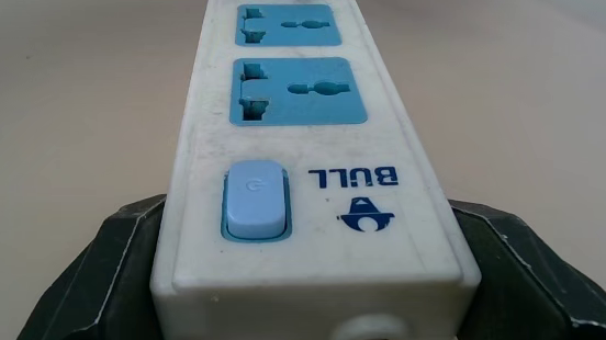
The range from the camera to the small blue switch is 7.4 centimeters.
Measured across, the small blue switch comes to 1.0 centimeters.
